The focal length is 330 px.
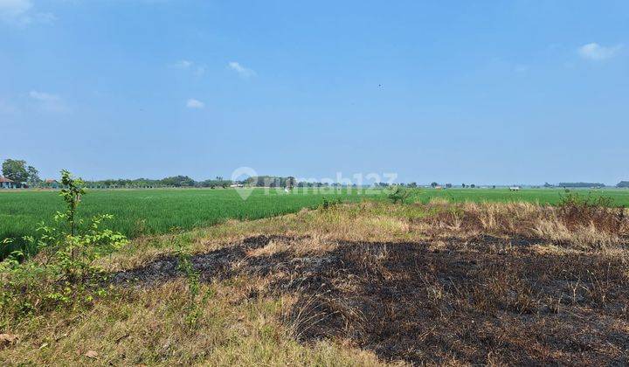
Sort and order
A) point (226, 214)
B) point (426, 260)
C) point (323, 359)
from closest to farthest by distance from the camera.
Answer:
point (323, 359)
point (426, 260)
point (226, 214)

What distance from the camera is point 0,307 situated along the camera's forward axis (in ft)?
12.5

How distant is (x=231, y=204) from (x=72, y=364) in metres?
23.8

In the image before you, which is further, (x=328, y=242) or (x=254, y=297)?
(x=328, y=242)

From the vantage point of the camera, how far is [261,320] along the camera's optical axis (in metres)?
3.83

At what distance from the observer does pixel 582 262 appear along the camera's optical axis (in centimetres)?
639

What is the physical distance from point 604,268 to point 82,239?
8.36 meters

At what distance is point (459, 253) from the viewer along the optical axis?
288 inches

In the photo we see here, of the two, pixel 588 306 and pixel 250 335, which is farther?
pixel 588 306

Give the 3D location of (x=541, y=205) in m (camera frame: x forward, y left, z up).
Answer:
(19.41, -13.36, -1.31)

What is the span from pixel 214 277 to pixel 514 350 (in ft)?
14.1

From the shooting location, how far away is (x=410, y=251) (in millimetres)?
7441

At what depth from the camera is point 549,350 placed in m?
3.23

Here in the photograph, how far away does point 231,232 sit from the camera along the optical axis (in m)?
10.5

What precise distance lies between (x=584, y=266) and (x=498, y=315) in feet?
10.8

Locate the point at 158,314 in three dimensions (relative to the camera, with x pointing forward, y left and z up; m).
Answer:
(4.03, 1.91, -1.60)

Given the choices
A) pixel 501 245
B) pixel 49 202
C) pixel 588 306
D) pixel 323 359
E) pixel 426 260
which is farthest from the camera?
pixel 49 202

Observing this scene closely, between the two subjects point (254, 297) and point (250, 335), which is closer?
point (250, 335)

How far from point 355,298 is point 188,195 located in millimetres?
55966

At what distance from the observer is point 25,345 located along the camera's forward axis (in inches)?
128

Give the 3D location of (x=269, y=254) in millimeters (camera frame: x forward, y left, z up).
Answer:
(7195, 983, -1555)

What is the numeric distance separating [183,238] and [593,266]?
903 centimetres

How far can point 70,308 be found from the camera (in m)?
4.12
